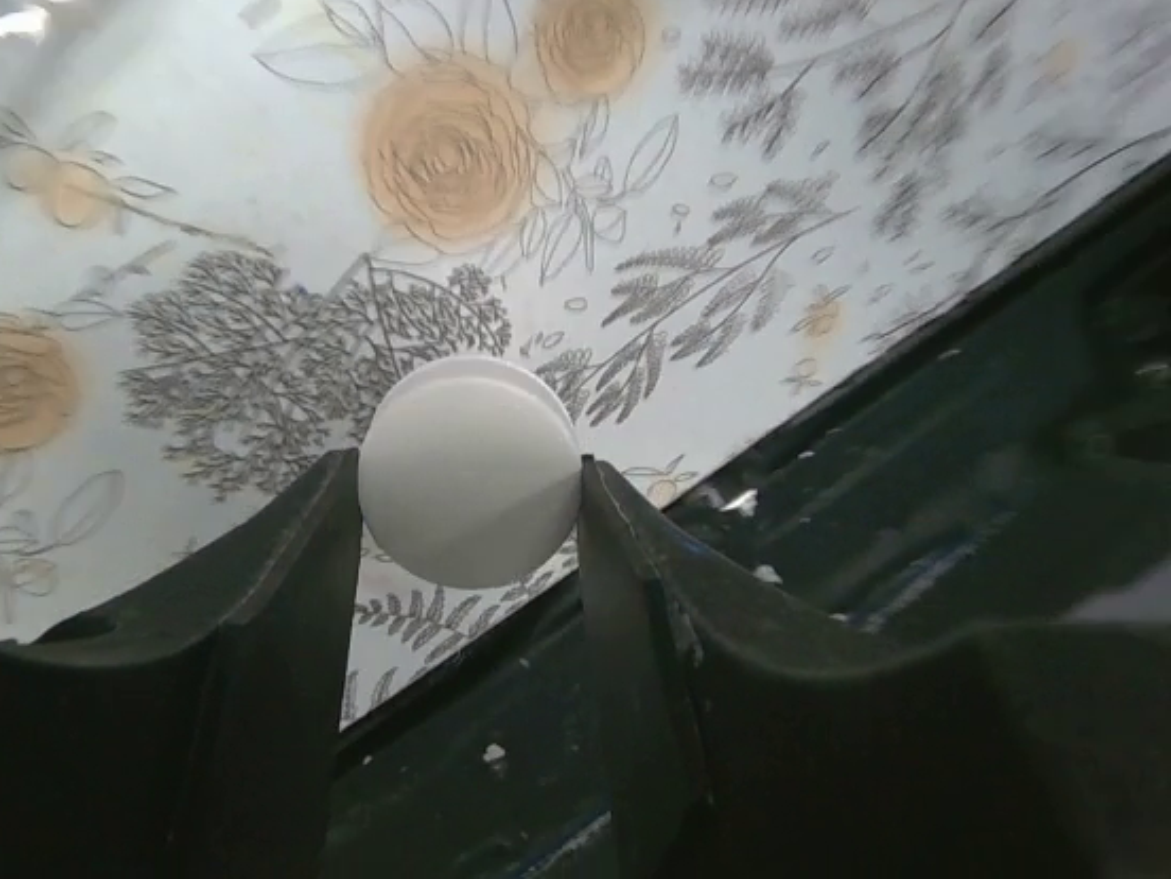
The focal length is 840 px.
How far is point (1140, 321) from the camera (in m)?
0.256
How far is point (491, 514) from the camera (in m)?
0.146
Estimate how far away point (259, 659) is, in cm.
8.0
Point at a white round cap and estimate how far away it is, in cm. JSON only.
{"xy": [467, 466], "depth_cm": 14.3}
